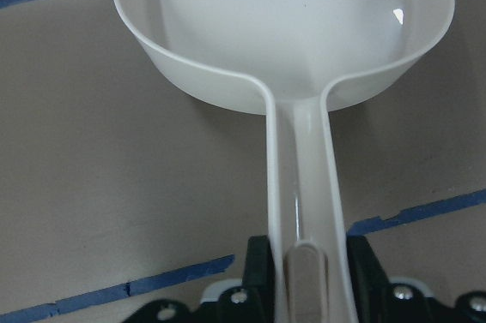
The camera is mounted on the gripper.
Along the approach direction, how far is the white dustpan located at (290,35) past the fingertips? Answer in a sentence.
Measured along the approach axis, the fingertips are short of the white dustpan located at (290,35) by 14.6 cm.
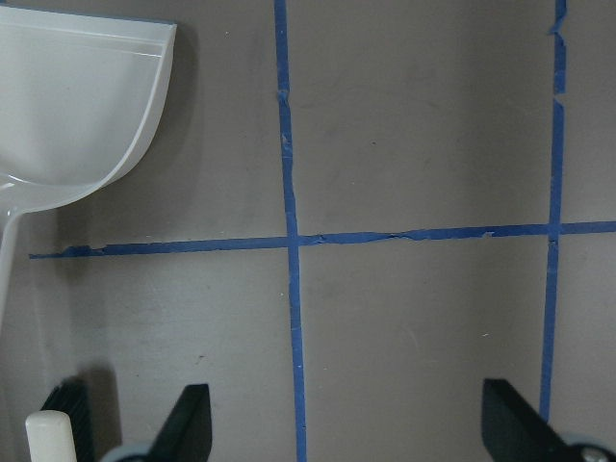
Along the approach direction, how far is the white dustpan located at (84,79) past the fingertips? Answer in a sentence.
Measured along the approach axis, the fingertips are short of the white dustpan located at (84,79) by 25.1 cm.
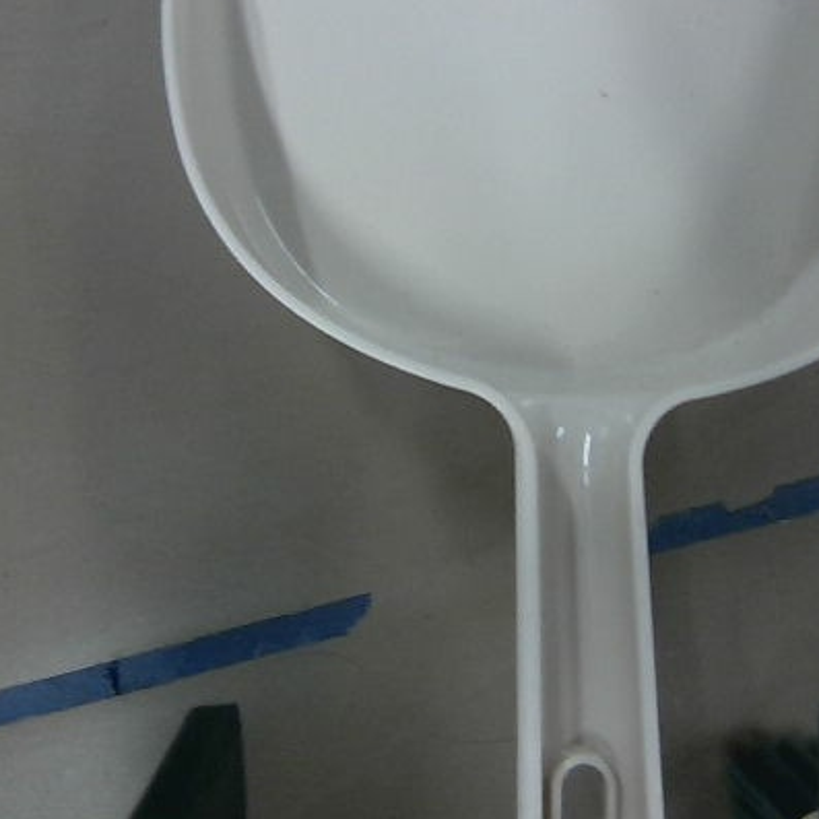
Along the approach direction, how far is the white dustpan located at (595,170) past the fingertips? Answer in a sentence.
Measured along the approach axis, the fingertips are short of the white dustpan located at (595,170) by 15.5 cm.
